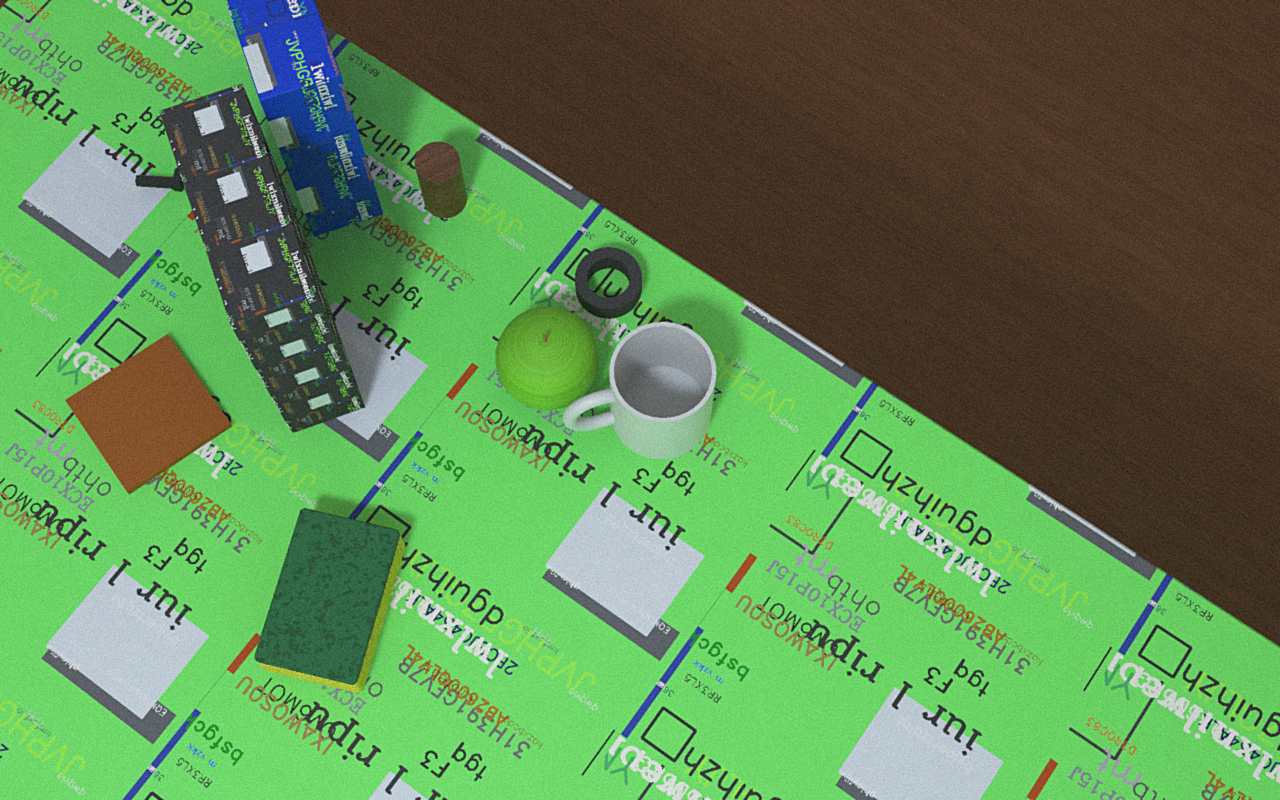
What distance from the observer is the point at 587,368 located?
124.6 centimetres

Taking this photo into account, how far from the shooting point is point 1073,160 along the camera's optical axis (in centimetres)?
230.7

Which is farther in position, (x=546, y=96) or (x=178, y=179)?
(x=546, y=96)

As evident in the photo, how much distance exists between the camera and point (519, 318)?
1.252 meters

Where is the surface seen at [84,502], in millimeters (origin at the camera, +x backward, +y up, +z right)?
(-1265, -74, -400)

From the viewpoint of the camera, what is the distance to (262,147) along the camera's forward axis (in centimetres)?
112.7

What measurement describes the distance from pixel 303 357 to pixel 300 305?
79 millimetres

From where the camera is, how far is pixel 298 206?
1.345 meters

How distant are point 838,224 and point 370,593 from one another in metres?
1.211

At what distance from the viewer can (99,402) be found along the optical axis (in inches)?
50.53

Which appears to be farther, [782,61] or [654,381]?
[782,61]

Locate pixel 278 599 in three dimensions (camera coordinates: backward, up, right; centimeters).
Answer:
(-120.4, -13.7, -24.8)

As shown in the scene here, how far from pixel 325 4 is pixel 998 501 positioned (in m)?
1.443

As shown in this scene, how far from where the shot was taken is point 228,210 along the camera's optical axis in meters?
1.112

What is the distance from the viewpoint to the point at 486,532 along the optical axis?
1.258m

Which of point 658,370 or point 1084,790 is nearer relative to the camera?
point 1084,790

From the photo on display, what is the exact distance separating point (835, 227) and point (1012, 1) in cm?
42.3
